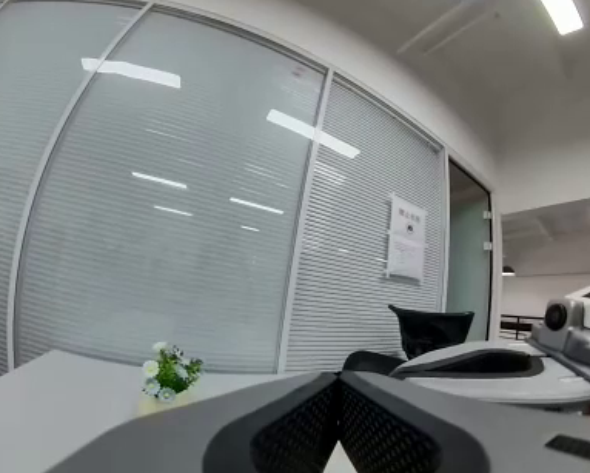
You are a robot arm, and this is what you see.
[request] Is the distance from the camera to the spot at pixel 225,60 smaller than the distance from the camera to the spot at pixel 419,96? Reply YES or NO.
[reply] YES
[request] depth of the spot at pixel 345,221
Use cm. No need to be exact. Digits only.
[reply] 118
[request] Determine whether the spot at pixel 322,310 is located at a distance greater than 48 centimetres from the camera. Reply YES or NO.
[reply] YES
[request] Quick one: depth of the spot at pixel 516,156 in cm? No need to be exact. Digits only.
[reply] 189
